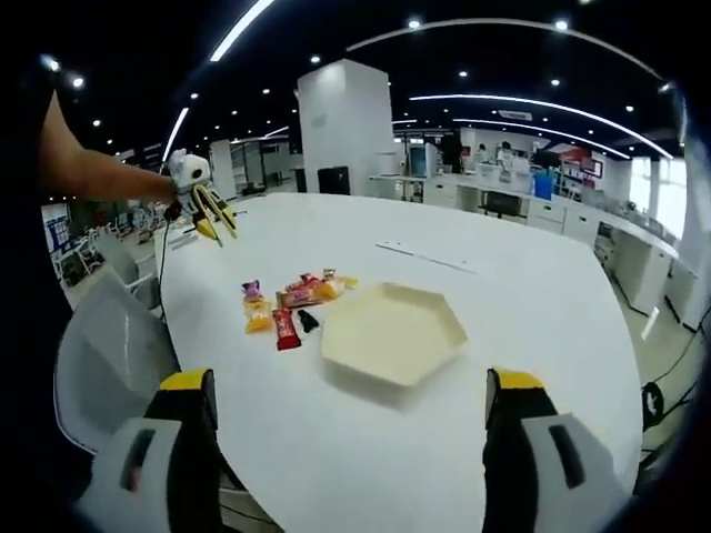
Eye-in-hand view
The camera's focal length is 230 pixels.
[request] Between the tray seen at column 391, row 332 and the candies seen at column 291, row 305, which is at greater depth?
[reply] The candies.
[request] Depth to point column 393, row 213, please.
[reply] Approx. 99.4 centimeters.
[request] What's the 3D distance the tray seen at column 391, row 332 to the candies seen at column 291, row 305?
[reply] Approx. 18.8 centimeters.
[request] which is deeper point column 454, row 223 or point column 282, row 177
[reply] Point column 282, row 177.
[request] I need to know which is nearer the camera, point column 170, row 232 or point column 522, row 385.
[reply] Point column 522, row 385.
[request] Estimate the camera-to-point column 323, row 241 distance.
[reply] Approx. 73.4 centimeters.
